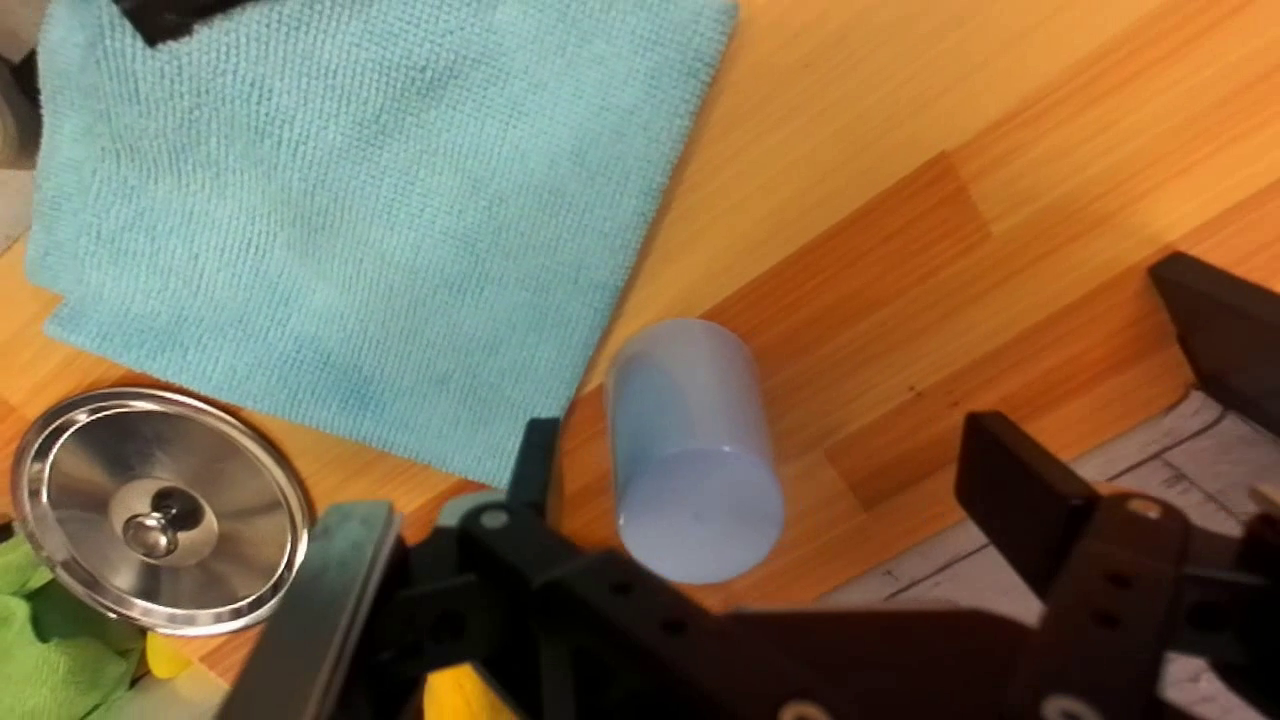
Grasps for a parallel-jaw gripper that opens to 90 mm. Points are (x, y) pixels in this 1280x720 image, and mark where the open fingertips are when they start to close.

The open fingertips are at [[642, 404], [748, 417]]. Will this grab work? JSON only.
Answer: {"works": false, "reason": "too_narrow"}

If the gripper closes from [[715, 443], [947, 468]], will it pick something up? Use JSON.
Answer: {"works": false, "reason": "finger_hits_object"}

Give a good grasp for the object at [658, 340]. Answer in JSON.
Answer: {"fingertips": [[574, 442], [807, 420]]}

